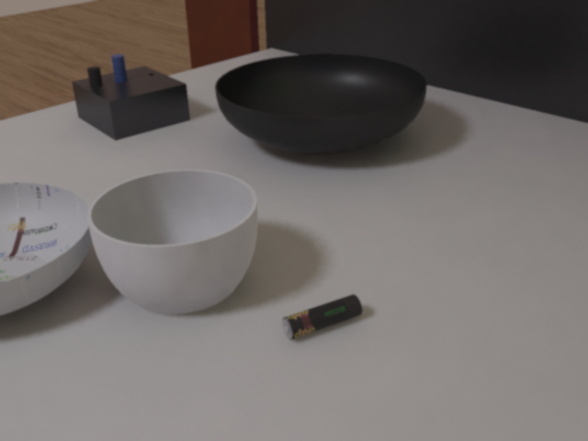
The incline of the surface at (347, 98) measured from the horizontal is 32°.
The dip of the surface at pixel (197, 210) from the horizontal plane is 78°.
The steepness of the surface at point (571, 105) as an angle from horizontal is 90°.
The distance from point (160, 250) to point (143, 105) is 35.7 cm.
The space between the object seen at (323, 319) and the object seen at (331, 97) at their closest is 19.8 cm.
